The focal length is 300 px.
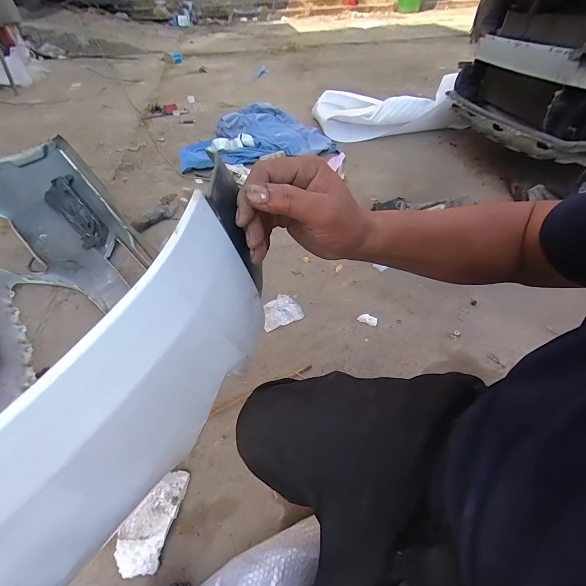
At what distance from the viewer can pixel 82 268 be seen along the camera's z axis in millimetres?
1294

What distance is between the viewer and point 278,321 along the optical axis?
1083 millimetres

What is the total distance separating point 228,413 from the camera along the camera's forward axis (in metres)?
0.858

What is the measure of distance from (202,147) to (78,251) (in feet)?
3.508

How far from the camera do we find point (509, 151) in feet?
4.842

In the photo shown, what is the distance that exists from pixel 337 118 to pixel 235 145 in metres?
0.752

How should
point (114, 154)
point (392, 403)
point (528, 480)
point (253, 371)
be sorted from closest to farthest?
point (528, 480) → point (392, 403) → point (253, 371) → point (114, 154)

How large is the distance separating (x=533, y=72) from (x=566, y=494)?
1.750 meters

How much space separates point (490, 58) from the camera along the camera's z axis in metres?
1.511

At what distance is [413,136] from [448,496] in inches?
91.98

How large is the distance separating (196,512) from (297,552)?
254 mm

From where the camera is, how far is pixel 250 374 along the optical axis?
0.936 metres

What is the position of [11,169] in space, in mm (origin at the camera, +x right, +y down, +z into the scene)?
(-1338, -589, 1435)

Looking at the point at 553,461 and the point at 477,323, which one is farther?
the point at 477,323

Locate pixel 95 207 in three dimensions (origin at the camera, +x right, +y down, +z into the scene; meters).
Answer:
(-0.936, -0.404, 1.432)

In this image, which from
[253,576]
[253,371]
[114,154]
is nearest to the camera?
[253,576]

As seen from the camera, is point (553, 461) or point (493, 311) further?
point (493, 311)

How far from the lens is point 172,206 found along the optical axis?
1.550 m

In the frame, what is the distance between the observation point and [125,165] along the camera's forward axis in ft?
6.798

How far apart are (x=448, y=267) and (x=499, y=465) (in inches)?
8.04

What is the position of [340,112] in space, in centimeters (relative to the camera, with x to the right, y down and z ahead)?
(34.1, -128.7, 215.5)

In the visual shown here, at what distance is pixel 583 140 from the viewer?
4.093ft

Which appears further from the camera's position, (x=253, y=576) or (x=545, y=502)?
(x=253, y=576)
